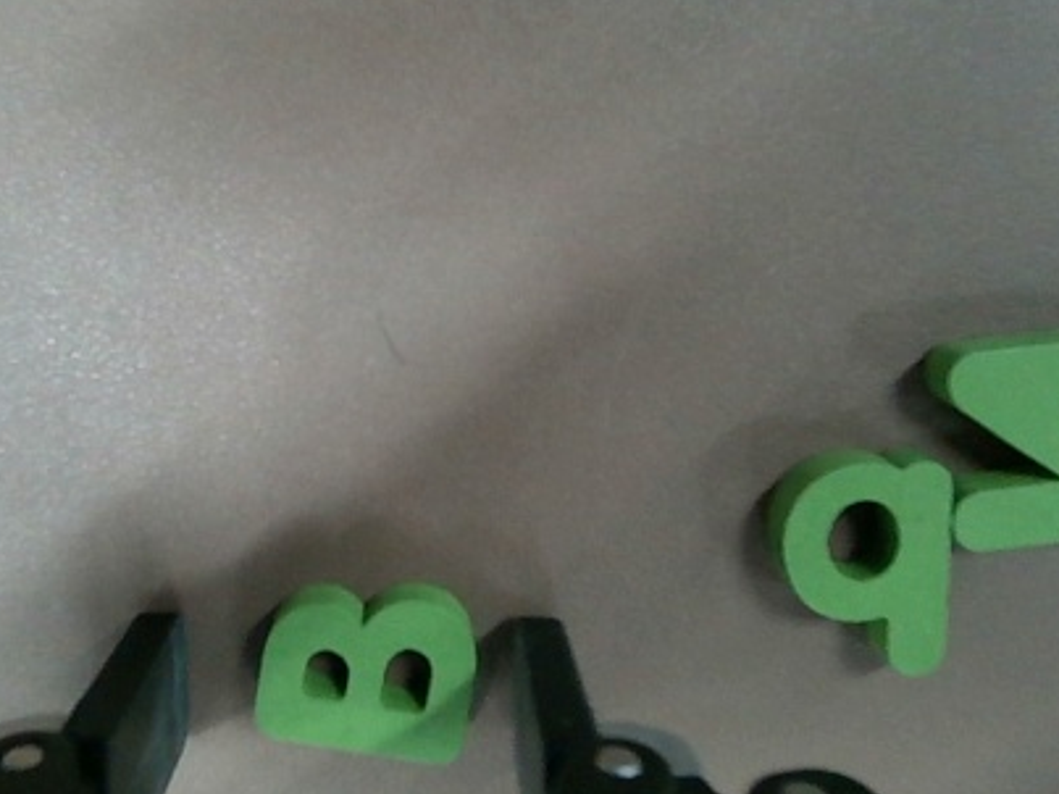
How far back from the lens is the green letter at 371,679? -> Its depth is about 14.9 cm.
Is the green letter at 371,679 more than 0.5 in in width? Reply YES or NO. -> YES.
